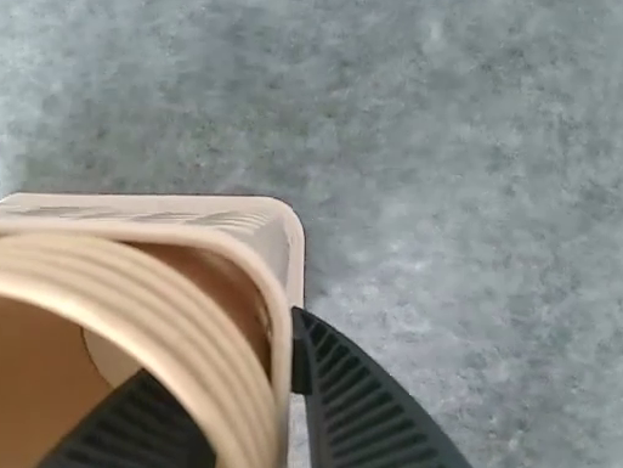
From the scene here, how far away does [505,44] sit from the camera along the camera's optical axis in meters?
0.237

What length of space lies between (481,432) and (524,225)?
9.7 centimetres

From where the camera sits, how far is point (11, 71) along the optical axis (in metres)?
0.250

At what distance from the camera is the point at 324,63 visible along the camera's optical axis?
24.2 cm

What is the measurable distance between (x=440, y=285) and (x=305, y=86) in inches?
4.22

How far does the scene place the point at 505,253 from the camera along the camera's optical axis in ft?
0.805

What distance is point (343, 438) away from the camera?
93 millimetres

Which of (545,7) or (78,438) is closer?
(78,438)

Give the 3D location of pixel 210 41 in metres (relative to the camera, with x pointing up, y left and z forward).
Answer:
(0.085, 0.045, 0.243)

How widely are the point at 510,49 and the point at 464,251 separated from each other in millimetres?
89

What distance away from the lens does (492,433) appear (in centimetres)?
25.4

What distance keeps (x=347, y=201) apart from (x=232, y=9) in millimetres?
98

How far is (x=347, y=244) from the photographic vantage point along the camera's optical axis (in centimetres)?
24.8

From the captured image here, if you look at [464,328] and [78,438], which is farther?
[464,328]

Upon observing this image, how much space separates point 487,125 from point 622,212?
0.229 ft

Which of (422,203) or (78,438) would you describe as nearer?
(78,438)

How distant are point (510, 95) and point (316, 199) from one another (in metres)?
0.095

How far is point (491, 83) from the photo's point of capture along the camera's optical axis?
0.784 ft

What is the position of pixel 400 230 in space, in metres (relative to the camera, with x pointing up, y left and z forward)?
(0.002, -0.040, 0.247)

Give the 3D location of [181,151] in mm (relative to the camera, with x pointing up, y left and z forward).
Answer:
(38, 59, 249)

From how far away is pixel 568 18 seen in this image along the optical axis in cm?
23.5
